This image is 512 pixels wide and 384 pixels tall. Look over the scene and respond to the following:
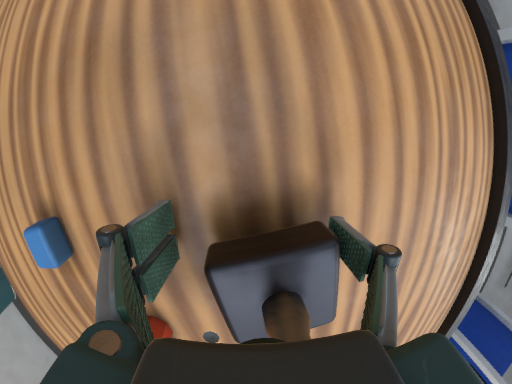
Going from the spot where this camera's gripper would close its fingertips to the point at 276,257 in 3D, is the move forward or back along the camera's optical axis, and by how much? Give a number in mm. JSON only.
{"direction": "back", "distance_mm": 30}

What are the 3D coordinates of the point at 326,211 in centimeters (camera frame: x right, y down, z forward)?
(7.6, 2.1, 20.8)

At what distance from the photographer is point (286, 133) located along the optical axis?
18.3 cm

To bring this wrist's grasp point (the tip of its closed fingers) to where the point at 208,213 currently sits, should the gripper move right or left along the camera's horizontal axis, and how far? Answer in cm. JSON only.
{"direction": "left", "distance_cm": 4.4}

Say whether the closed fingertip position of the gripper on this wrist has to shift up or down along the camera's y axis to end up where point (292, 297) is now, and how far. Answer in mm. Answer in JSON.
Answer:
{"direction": "down", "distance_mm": 45}

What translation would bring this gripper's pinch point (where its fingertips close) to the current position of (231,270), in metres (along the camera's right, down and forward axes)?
(-0.014, 0.019, -0.033)

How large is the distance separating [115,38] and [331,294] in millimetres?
338

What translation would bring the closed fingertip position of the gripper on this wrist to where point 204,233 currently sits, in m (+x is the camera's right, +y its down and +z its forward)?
(-0.050, 0.005, 0.029)

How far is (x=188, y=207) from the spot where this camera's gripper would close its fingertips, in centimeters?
7.0

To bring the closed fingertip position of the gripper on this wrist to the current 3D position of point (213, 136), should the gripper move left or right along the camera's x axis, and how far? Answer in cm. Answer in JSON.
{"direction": "left", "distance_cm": 3.5}

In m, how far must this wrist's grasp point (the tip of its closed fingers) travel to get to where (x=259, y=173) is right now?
0.059

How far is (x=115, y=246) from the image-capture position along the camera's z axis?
0.084 meters

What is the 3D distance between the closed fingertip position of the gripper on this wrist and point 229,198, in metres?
0.044

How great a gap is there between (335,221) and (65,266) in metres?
0.370

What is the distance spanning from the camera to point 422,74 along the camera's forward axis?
176 millimetres

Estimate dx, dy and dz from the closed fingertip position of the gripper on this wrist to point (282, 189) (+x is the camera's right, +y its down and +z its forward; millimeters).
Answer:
(29, -40, 25)

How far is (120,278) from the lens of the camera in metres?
0.061

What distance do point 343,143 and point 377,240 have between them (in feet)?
0.456

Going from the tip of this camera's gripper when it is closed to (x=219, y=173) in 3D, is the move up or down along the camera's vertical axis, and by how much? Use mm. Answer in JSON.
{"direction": "up", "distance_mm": 55}

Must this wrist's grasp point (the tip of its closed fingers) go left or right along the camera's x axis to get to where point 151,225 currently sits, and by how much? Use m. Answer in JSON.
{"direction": "left", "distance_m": 0.072}
